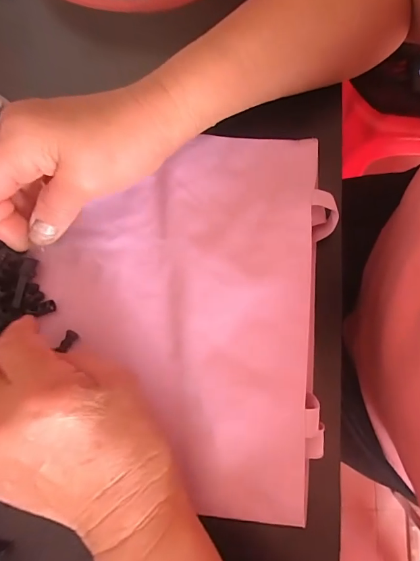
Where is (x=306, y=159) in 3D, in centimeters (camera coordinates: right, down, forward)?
(7.3, -9.1, 27.3)

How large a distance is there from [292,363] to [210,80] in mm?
184

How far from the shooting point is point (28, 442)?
0.202m

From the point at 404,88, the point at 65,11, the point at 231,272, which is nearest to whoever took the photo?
the point at 231,272

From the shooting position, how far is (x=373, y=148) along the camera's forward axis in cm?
60.3

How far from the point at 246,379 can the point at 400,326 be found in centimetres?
12.3

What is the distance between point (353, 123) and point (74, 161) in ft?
1.773

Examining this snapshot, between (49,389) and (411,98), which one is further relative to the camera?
(411,98)

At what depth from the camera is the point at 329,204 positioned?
0.250 m

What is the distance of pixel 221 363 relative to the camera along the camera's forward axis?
0.256m

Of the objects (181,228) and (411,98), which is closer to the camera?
(181,228)

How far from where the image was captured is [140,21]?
324 millimetres

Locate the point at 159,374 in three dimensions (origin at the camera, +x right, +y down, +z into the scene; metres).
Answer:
(-0.031, 0.061, 0.272)

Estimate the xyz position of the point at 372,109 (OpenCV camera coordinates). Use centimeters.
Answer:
(26.4, -27.7, 56.7)

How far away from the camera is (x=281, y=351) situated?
246mm

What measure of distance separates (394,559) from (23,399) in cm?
105.8

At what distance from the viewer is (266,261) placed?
25.4cm

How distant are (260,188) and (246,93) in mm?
66

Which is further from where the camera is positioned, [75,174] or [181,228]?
[181,228]

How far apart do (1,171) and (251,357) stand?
0.583 ft

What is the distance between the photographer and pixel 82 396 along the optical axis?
0.209 m

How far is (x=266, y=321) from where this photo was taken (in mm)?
250

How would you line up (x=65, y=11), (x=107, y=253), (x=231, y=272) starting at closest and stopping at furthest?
(x=231, y=272) → (x=107, y=253) → (x=65, y=11)
